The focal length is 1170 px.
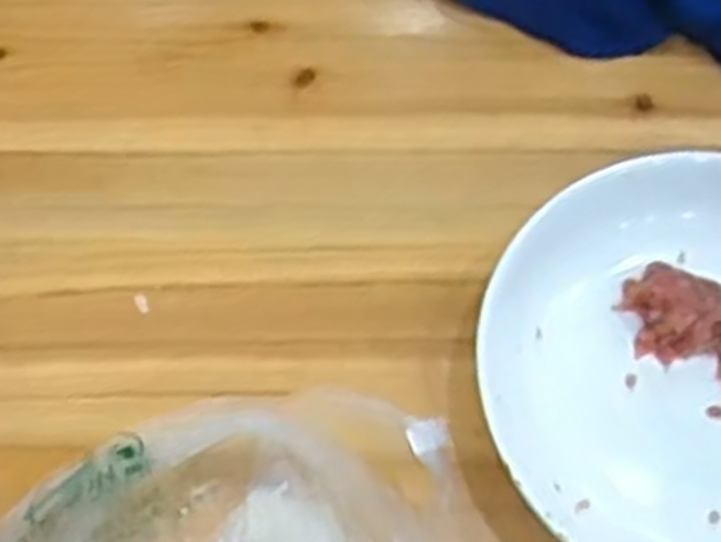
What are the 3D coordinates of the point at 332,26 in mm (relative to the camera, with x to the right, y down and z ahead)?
(-13, -105, 520)

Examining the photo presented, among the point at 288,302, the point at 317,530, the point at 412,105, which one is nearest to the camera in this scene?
the point at 317,530

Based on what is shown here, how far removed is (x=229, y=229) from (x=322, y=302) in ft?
0.159

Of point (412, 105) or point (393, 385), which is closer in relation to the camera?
point (393, 385)

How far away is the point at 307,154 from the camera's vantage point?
0.493m

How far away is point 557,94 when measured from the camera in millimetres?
515

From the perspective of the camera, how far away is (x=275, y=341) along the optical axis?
1.479 ft

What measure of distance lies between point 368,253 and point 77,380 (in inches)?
4.93

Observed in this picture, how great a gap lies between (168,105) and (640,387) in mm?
222

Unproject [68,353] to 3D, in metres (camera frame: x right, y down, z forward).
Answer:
(-0.112, 0.031, 0.442)

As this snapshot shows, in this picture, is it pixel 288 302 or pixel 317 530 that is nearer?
pixel 317 530

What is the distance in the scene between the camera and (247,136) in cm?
49.3

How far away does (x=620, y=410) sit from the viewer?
44.2 cm

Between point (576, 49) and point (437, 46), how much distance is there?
0.195 ft

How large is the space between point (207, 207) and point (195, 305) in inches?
1.73

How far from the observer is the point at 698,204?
1.527 ft

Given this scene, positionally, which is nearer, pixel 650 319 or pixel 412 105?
pixel 650 319

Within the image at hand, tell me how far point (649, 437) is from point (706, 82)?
167 mm

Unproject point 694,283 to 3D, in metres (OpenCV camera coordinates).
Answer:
(0.125, 0.006, 0.455)

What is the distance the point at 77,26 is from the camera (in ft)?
1.679

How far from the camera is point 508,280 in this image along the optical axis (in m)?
0.438

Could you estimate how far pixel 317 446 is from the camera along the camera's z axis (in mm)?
398

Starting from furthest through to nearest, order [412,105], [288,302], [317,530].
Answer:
[412,105] > [288,302] > [317,530]
